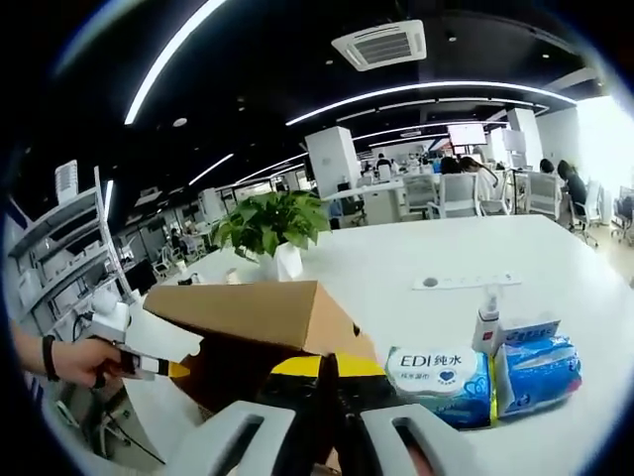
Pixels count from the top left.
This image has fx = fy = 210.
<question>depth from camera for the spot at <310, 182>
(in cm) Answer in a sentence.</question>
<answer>Seen from the camera, the spot at <310, 182> lies at a depth of 571.5cm.</answer>
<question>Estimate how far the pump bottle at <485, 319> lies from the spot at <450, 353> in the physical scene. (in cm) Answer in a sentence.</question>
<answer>The real-world distance between the spot at <450, 353> and the pump bottle at <485, 319> is approximately 6.8cm.</answer>
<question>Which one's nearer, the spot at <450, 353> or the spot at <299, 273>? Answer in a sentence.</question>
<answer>Of the spot at <450, 353> and the spot at <299, 273>, the shallower in depth is the spot at <450, 353>.</answer>
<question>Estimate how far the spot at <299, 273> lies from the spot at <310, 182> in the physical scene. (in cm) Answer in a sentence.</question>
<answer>Taking depth into account, the spot at <310, 182> and the spot at <299, 273> are 544.5cm apart.</answer>
